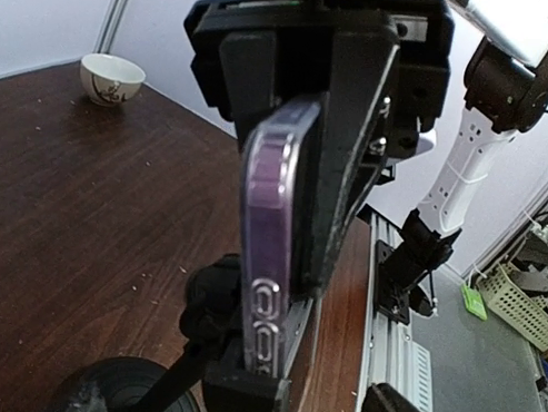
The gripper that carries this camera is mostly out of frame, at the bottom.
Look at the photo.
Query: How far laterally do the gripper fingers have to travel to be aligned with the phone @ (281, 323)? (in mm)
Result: Right: 11 mm
